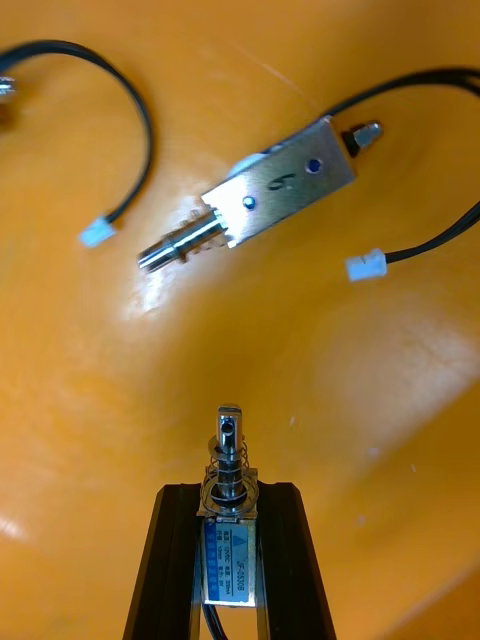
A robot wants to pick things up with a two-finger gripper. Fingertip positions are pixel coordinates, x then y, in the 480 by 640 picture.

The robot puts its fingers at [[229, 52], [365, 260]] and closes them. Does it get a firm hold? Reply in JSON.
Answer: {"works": true}

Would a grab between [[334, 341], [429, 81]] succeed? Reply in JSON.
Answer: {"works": false, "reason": "slips"}

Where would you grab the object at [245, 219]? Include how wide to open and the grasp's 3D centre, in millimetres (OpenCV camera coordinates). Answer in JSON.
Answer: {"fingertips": [[207, 124], [288, 264]], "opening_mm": 38, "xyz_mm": [5, -27, 95]}

